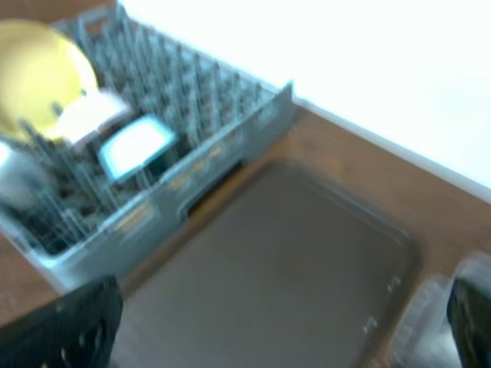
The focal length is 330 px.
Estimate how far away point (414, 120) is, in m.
0.579
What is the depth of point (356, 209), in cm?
54.1
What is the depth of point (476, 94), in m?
0.493
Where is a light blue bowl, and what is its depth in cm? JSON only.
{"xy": [138, 143], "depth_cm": 45.6}
